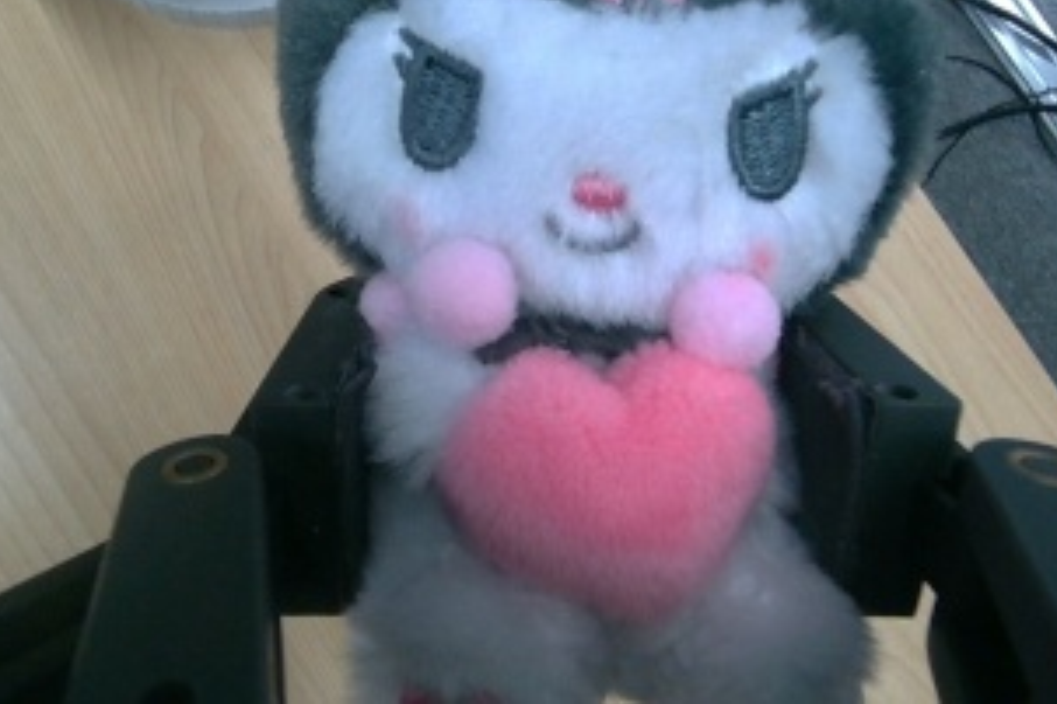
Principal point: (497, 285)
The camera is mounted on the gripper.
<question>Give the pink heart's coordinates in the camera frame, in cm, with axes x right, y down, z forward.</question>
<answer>(1.0, 1.7, 7.1)</answer>
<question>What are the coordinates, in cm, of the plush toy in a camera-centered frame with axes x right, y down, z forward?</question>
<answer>(1.0, -2.2, 7.1)</answer>
